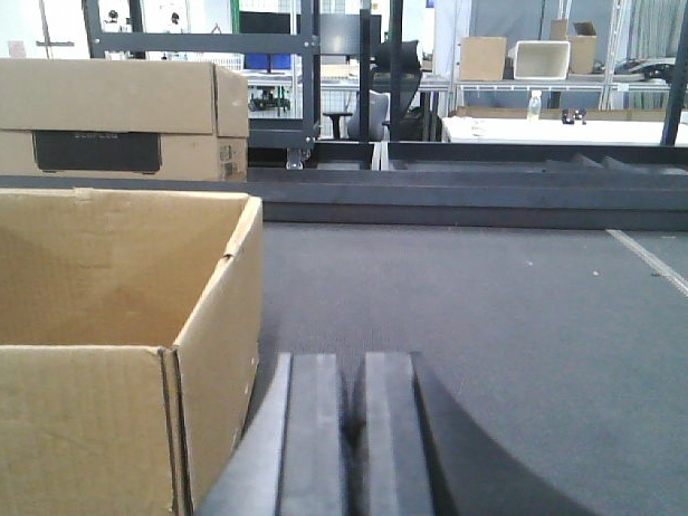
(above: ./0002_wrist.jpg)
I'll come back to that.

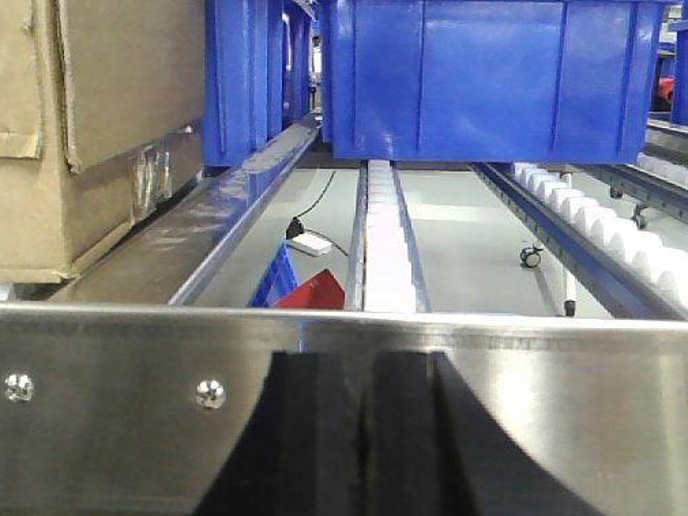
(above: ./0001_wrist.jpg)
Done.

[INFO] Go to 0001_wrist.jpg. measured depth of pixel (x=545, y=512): 7.3 centimetres
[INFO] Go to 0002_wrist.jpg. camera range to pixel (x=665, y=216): 101.9 centimetres
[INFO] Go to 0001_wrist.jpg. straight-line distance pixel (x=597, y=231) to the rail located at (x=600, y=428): 26.4 centimetres
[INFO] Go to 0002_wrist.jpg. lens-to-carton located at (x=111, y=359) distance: 27.1 centimetres
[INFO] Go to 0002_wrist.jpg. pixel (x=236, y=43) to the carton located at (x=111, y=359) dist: 152.8 centimetres
